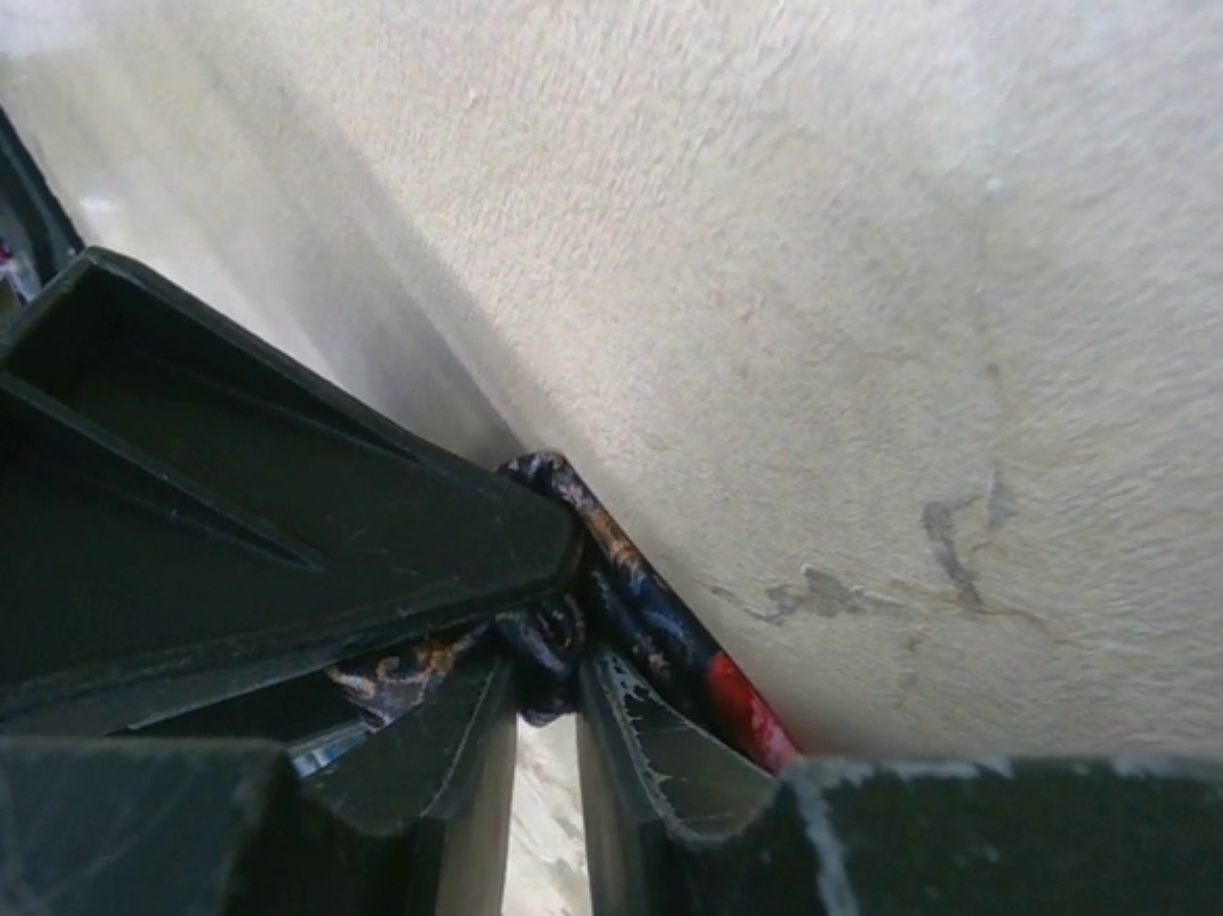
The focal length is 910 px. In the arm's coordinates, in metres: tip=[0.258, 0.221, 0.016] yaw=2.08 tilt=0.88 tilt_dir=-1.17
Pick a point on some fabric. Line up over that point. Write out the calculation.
Fabric: pixel (619, 611)
Spot straight below the gripper: (593, 612)
Gap right in the picture ≈ 0.011 m
Gap up in the picture ≈ 0.014 m
Picture right, in the arm's axes = (cos(yaw), sin(yaw)) = (cos(2.08), sin(2.08)) = (-0.487, 0.873)
Picture up, in the arm's axes = (-sin(yaw), cos(yaw)) = (-0.873, -0.487)
Move = gap right × picture right + gap up × picture up = 0.011 × (-0.487, 0.873) + 0.014 × (-0.873, -0.487) = (-0.018, 0.003) m
Goal = tip + move = (0.258, 0.221) + (-0.018, 0.003) = (0.240, 0.224) m
Distance to move = √((-0.018)² + 0.003²) = 0.018 m
Lined up to begin with (within 0.02 m)? 0.018 < 0.02, so yes
